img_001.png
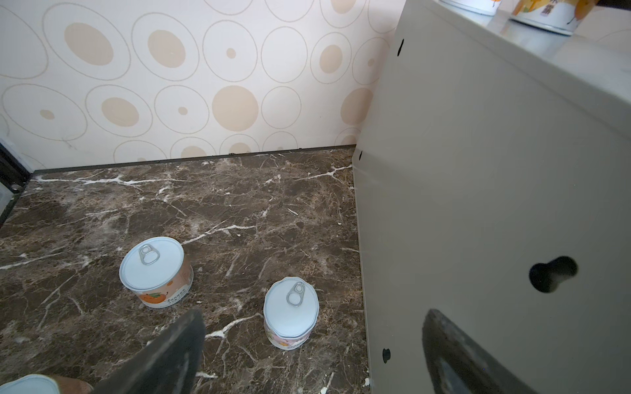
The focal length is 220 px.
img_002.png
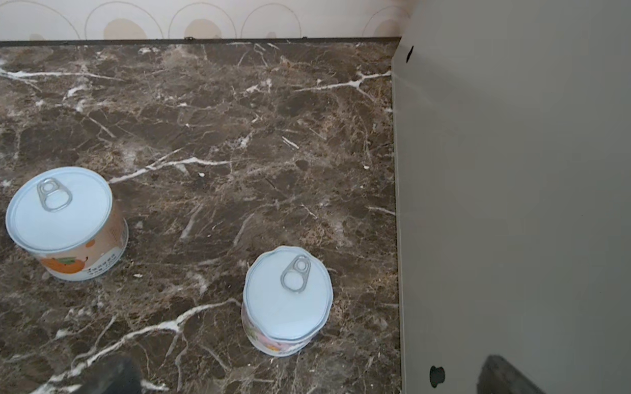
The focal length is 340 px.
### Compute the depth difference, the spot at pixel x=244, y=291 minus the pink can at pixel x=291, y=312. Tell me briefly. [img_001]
Around 0.065 meters deeper.

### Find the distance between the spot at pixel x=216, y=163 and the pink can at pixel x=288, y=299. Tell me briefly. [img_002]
About 0.191 meters.

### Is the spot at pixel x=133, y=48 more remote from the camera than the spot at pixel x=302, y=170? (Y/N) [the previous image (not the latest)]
N

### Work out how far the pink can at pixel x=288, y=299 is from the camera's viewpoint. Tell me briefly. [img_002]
0.283 meters from the camera.

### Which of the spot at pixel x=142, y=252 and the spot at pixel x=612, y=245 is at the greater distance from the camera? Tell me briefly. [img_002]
It would be the spot at pixel x=142, y=252.

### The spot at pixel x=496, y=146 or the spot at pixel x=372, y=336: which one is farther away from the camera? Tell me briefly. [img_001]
The spot at pixel x=372, y=336 is more distant.

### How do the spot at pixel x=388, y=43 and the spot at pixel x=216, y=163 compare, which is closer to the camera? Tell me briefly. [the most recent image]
The spot at pixel x=216, y=163 is in front.

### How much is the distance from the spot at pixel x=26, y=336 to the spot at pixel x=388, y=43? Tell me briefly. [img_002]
It's about 0.612 meters.

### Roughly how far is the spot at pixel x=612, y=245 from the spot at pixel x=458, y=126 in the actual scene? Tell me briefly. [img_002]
Somewhere around 0.175 meters.

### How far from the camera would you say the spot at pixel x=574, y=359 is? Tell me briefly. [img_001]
It's 0.104 meters away.

